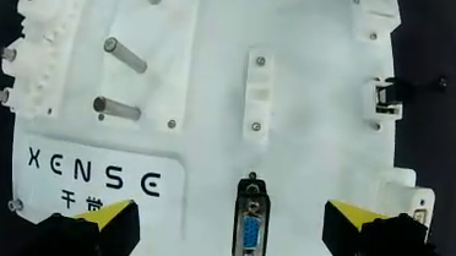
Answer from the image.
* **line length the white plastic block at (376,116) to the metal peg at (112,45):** 6 inches
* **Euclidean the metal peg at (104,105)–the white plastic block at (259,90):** 3 inches
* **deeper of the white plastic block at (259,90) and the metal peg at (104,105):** the white plastic block
